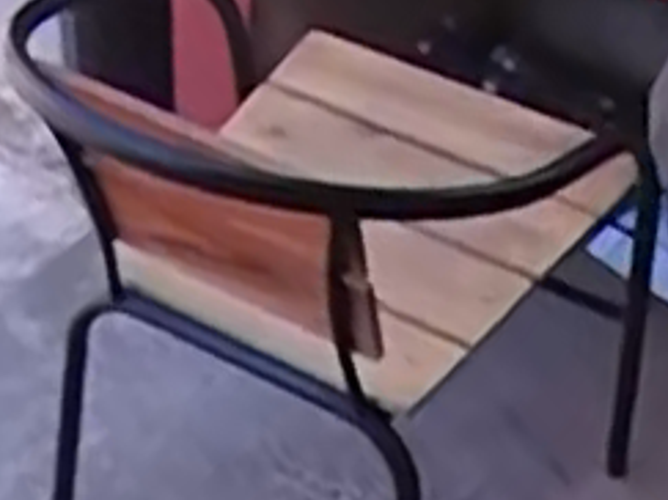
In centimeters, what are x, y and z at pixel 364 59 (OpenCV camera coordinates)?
(3.3, -21.2, 176.5)

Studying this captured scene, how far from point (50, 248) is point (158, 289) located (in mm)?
865

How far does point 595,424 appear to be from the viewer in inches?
72.25

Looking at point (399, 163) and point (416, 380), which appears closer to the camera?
point (416, 380)

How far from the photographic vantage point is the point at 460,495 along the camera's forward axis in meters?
1.749

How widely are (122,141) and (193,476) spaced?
0.659m

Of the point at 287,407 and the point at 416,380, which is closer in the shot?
the point at 416,380

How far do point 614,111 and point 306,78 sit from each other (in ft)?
2.525

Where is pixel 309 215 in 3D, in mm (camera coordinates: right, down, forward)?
(-18, -25, 1172)

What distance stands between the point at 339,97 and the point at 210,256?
18.39 inches

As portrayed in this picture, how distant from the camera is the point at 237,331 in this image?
5.179 ft

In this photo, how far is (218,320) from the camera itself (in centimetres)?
158.0

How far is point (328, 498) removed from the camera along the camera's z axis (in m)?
1.820

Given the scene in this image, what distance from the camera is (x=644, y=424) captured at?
187.0 centimetres

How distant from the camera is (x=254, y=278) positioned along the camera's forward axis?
4.316 ft

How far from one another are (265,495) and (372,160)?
0.409 m

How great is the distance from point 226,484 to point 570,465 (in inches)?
15.56

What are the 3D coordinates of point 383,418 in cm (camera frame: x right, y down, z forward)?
(4.3, 14.8, 139.3)

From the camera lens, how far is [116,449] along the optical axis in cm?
180.0

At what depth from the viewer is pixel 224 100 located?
204.7 cm
